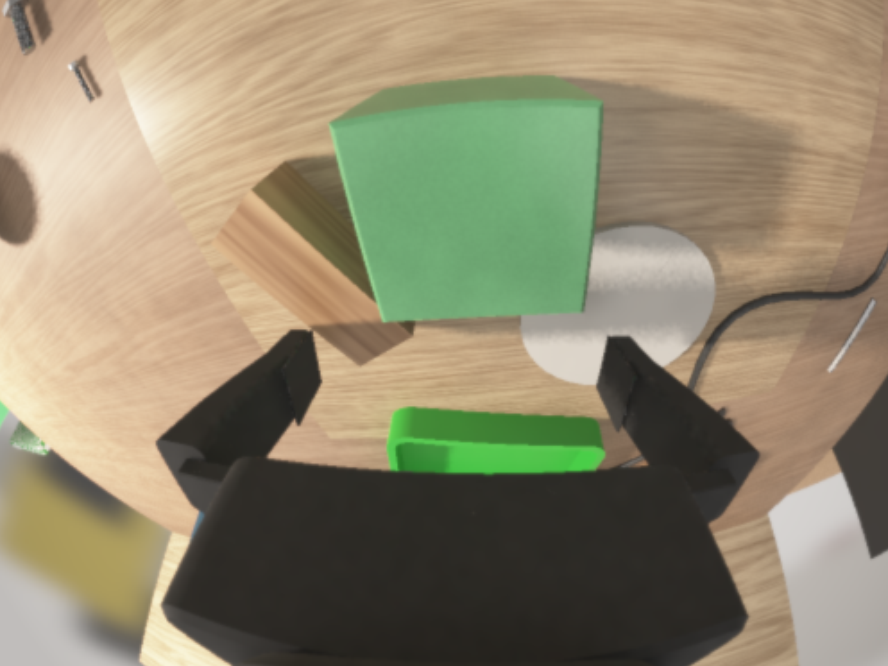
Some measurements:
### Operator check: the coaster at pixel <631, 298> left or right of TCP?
Right.

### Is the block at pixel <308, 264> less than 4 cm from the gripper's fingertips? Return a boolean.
False

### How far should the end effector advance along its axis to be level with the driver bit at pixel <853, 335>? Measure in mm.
Approx. 21 mm.

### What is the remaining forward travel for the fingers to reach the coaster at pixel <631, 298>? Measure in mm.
Approx. 20 mm.

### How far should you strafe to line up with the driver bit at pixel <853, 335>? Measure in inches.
Right 10.2 in.

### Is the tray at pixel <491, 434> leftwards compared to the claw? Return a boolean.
False

